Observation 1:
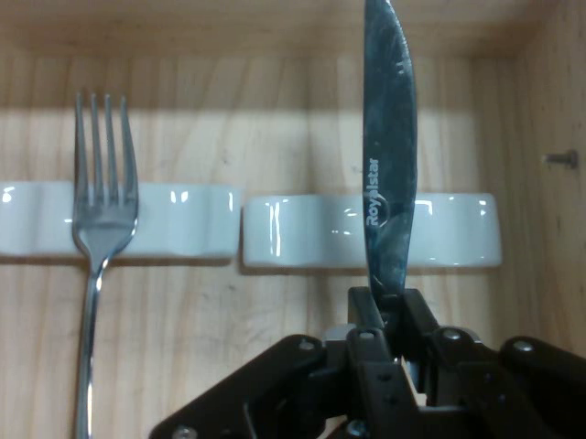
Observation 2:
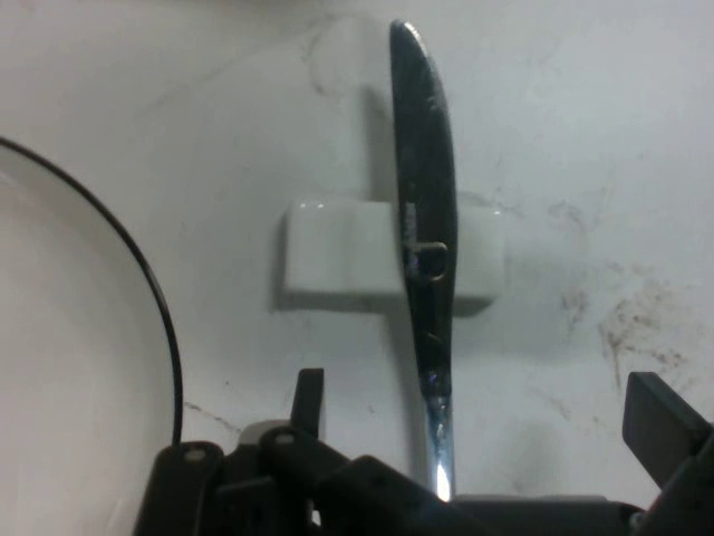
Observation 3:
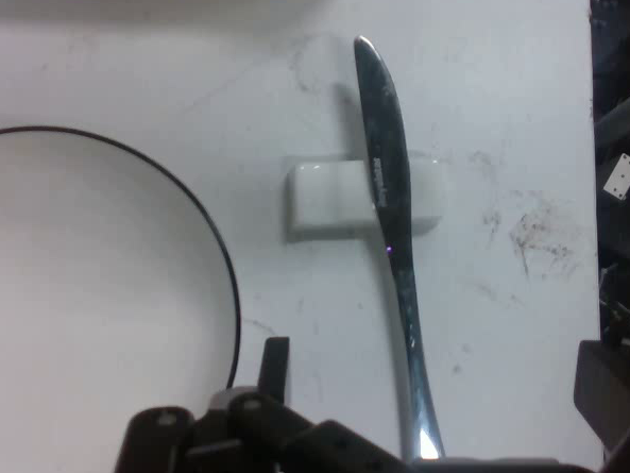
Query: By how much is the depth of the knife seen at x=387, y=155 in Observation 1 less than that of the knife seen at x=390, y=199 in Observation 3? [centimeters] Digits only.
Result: 12.1
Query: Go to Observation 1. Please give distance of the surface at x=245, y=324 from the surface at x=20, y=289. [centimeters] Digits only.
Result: 10.2
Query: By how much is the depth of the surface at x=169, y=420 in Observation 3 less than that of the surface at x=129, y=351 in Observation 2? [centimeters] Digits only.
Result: 10.0
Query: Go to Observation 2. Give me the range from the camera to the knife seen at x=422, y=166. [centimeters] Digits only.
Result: 20.9
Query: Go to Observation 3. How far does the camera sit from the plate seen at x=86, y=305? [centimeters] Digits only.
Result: 29.9
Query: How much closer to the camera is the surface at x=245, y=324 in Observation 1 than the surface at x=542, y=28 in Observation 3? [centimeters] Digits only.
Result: 8.4
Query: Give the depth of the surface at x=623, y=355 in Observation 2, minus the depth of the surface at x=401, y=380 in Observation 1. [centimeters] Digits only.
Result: 11.8
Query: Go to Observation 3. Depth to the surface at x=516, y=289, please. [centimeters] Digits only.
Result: 31.2
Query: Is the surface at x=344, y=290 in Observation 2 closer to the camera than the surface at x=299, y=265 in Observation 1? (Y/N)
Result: Y
